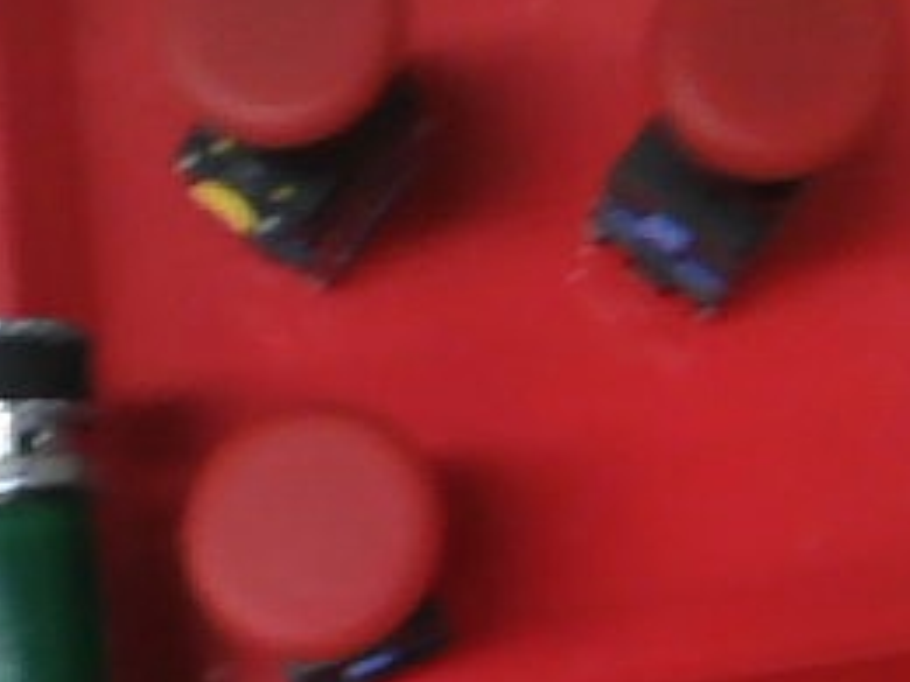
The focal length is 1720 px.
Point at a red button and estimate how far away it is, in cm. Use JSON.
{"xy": [288, 1], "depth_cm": 26.4}
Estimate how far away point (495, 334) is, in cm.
33.3
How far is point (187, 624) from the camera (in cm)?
32.6
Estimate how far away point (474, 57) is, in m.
0.341
